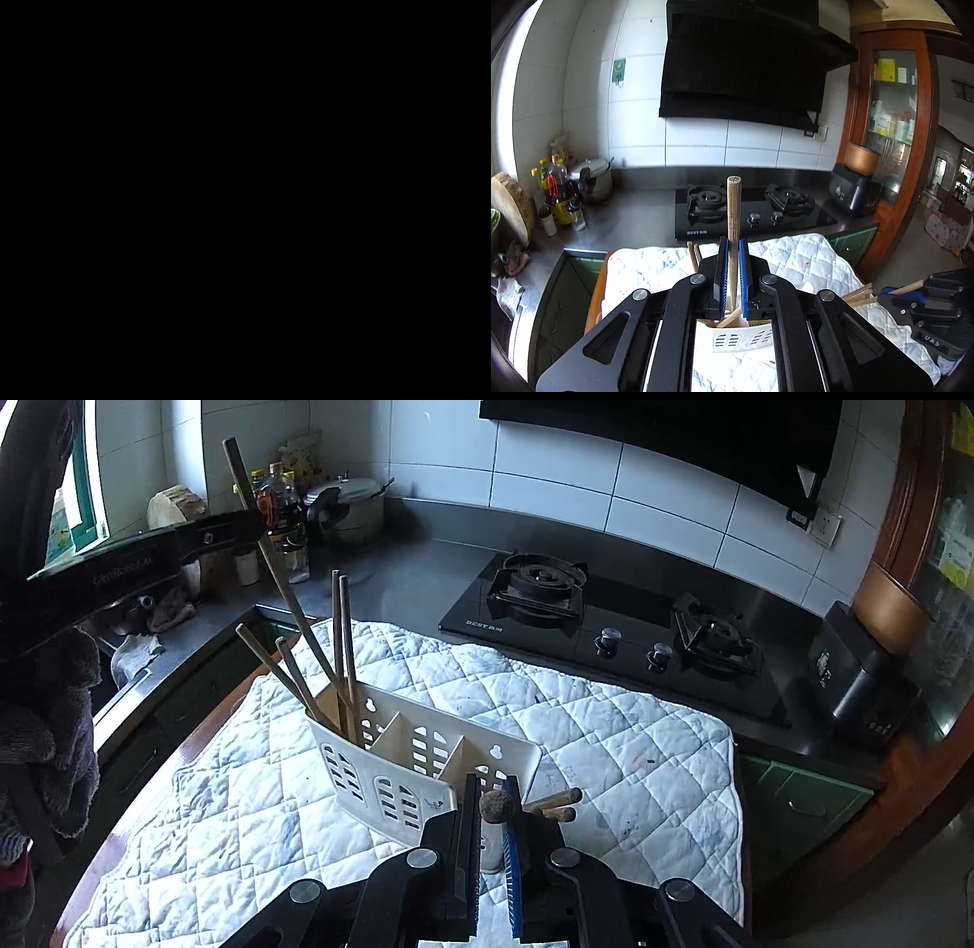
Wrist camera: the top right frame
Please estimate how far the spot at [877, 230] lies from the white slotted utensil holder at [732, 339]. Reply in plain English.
107.6 cm or so.
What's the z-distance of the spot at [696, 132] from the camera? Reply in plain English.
Approximately 91.1 cm.
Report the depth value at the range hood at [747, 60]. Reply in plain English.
71.0 cm, roughly.
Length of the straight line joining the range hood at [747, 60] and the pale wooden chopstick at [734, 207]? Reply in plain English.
Just about 88.4 cm.
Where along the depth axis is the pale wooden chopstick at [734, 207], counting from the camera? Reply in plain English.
11.2 cm.
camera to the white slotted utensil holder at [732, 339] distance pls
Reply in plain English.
23.1 cm.
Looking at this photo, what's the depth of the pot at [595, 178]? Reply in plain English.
Its depth is about 65.2 cm.
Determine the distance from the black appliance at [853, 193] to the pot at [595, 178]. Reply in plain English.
Around 124.8 cm.
